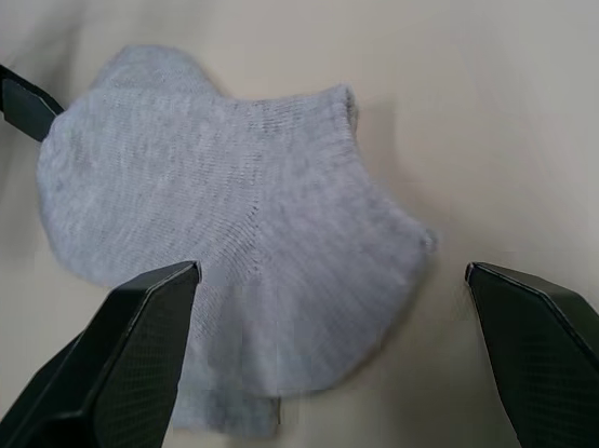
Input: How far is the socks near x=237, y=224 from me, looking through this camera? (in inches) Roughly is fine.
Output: Close to 5 inches.
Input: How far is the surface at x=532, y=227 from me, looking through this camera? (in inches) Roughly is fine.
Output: Close to 4 inches.
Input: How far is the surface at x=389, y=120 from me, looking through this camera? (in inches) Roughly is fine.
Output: Close to 5 inches.
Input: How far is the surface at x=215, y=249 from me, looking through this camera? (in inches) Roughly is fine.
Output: Close to 5 inches.
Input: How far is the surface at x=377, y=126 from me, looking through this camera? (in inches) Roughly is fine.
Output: Close to 5 inches.
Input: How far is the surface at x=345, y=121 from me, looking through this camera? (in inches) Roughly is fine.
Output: Close to 4 inches.
